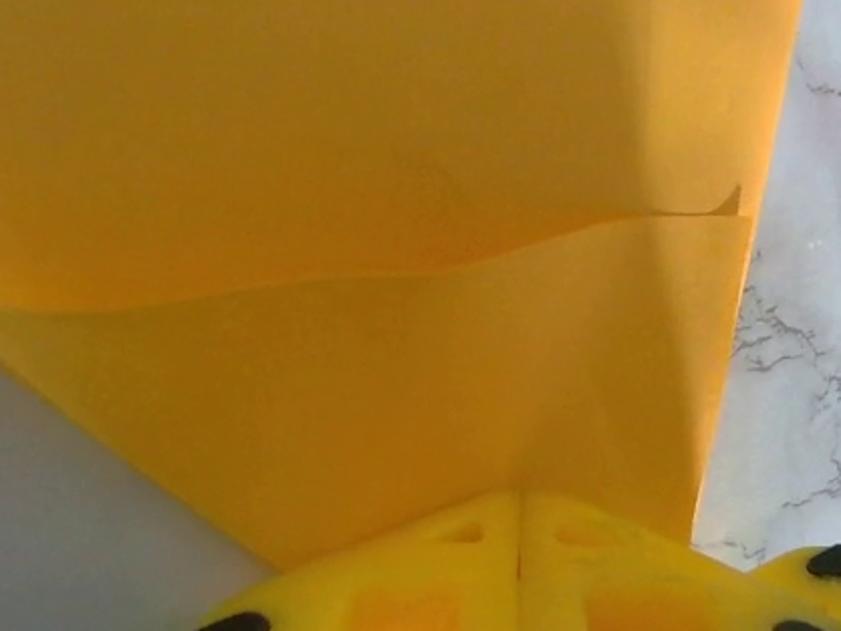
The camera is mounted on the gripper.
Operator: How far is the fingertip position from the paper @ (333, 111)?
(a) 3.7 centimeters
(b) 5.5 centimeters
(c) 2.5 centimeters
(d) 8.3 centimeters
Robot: b
